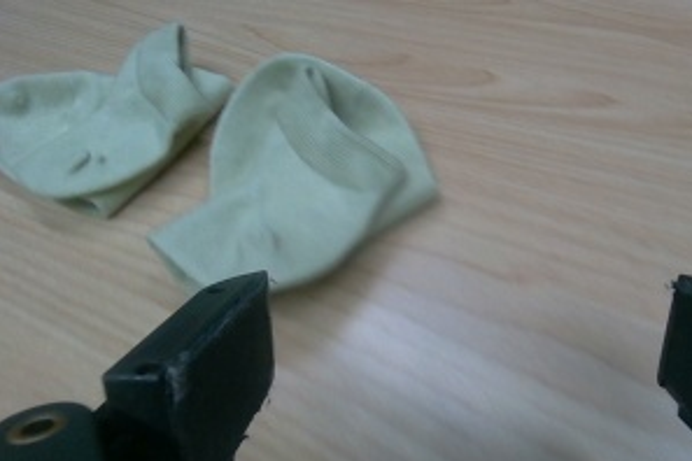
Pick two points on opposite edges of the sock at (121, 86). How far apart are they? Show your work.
Actual size ≈ 8.9 cm
Endpoints: (14, 180), (182, 34)
Size in the image = sqrt((182 - 14)^2 + (180 - 34)^2) = 223 px
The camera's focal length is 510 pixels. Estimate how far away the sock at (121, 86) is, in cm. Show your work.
Depth = focal length * actual size / size in the image = 510 * 8.9 / 223 = 20.4 cm
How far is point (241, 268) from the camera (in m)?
0.153
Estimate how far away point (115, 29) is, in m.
0.276
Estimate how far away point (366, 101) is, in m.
0.191
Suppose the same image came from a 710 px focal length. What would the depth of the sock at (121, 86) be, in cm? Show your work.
Depth = focal length * actual size / size in the image = 710 * 8.9 / 223 = 28.3 cm
